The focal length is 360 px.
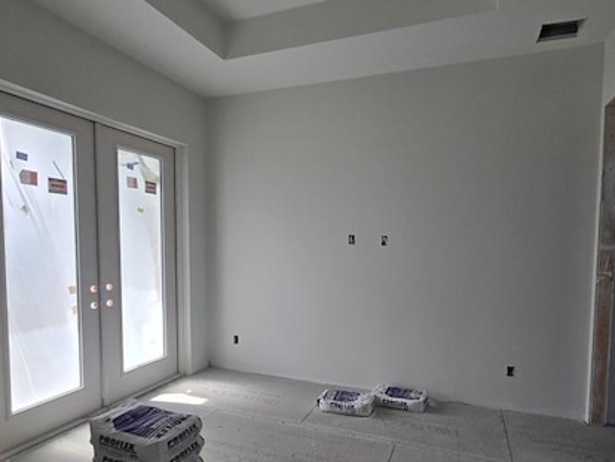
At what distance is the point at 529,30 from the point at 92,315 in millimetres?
4073

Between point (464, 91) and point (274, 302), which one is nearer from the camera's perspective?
point (464, 91)

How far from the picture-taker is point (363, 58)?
3.20 meters

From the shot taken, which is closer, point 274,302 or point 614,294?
point 614,294

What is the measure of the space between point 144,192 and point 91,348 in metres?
1.50

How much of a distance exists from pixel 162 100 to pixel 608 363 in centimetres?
451

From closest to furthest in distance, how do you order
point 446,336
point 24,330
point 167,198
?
point 24,330 < point 446,336 < point 167,198

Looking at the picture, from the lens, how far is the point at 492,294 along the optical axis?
3.05 meters

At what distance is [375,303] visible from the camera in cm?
345

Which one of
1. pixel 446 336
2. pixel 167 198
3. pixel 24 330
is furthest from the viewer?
pixel 167 198

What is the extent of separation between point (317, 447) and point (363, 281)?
1.57 m

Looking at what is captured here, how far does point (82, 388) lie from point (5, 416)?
1.75 feet

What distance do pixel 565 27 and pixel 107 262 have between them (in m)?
4.12

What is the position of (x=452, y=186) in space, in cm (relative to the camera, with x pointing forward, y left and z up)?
(321, -132, 38)

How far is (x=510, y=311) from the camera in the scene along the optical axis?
2990 millimetres

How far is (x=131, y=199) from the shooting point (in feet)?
11.4

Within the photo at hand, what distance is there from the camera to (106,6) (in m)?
2.62

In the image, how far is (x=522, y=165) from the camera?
3006 millimetres

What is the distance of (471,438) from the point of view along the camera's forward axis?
2508 millimetres

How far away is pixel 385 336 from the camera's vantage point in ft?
11.1

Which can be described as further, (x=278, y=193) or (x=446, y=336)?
(x=278, y=193)

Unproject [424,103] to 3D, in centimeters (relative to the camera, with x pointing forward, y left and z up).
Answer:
(333, -107, 114)

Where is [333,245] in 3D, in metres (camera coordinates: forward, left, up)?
(3.64, -0.28, -0.18)
